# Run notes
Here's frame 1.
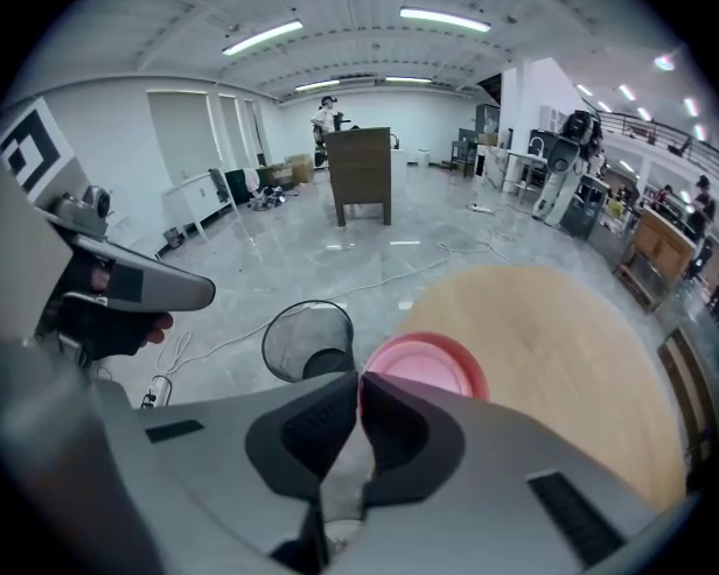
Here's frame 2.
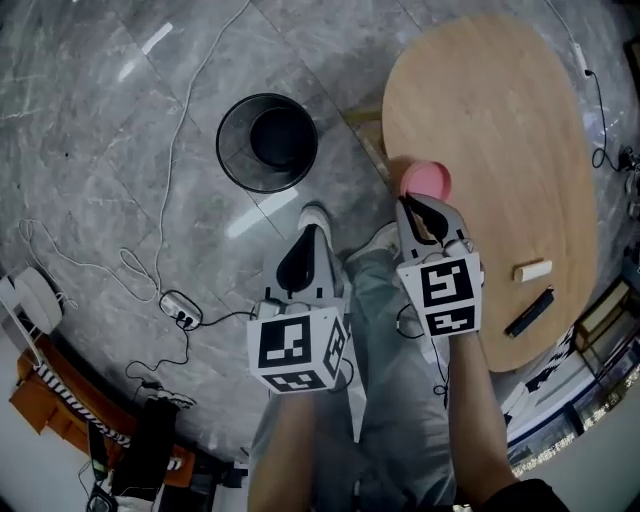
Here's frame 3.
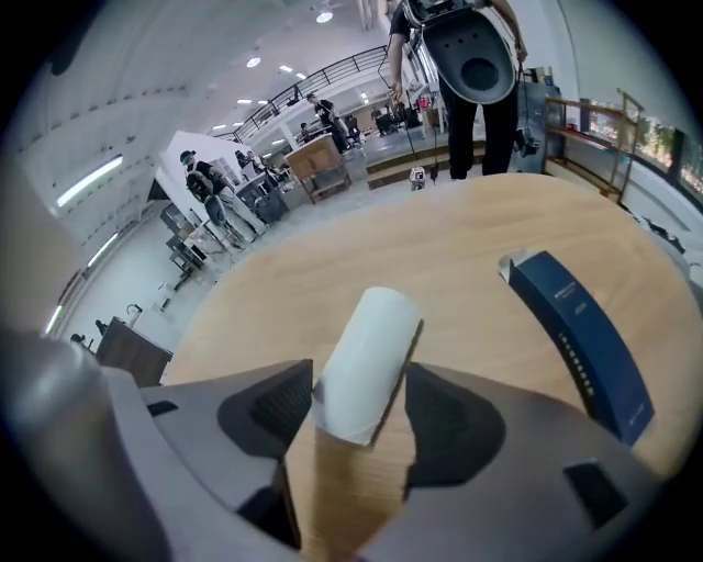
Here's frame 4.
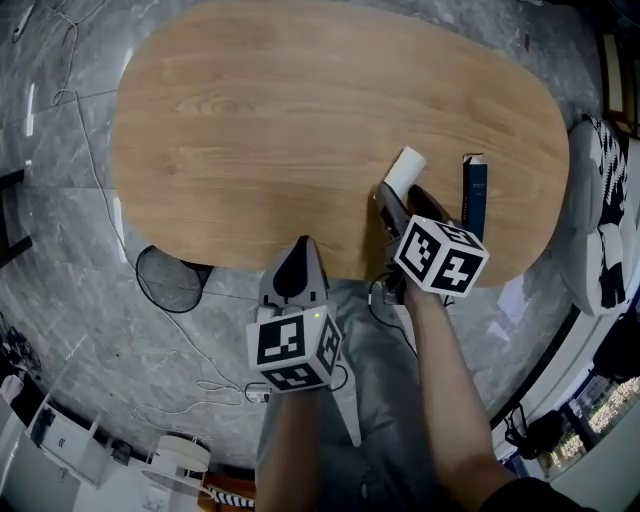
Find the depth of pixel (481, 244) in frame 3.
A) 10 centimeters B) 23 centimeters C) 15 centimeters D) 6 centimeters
C

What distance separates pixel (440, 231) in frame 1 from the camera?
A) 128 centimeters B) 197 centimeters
A

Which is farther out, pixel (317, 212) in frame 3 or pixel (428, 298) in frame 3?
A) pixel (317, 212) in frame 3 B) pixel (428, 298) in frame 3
A

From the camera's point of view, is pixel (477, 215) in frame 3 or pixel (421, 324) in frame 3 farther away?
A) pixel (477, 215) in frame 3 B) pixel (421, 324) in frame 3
A

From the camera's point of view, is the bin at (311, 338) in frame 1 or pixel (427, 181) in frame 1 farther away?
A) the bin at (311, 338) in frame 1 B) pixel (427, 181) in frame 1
B

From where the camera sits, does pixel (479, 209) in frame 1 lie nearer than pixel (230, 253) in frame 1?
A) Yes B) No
B

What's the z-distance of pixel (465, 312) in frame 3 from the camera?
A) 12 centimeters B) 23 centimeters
A

